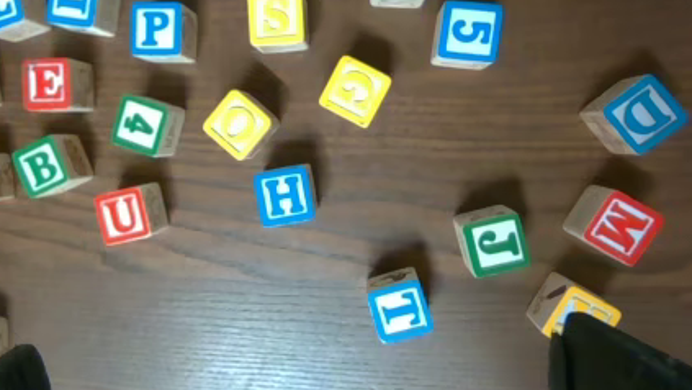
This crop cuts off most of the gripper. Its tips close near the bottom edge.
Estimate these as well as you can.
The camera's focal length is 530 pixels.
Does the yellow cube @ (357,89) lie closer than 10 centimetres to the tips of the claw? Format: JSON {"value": false}
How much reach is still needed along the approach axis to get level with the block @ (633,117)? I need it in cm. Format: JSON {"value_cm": 18.5}
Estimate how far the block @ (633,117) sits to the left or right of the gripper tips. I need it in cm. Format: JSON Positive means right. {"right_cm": 17.6}
